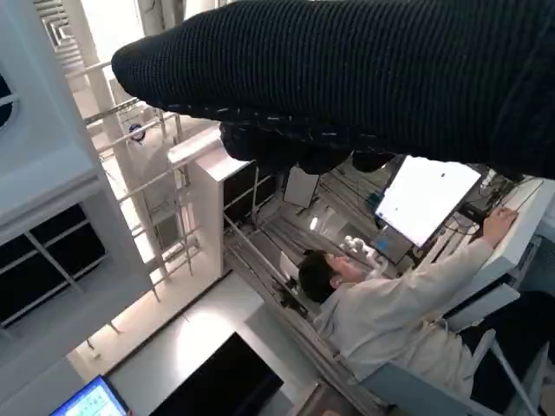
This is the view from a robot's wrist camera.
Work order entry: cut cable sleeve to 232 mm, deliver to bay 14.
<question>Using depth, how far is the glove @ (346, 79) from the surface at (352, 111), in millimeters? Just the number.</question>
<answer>6</answer>
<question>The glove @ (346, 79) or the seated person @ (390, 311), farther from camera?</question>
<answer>seated person</answer>
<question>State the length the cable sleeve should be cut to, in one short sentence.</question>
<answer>The cable sleeve should be cut to 232 mm.</answer>
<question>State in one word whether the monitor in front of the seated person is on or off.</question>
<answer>On</answer>
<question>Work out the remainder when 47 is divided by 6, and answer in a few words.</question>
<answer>The remainder is 5</answer>
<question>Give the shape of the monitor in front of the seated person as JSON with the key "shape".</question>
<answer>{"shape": "rectangle"}</answer>
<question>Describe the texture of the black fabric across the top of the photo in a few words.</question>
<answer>Ribbed knit</answer>
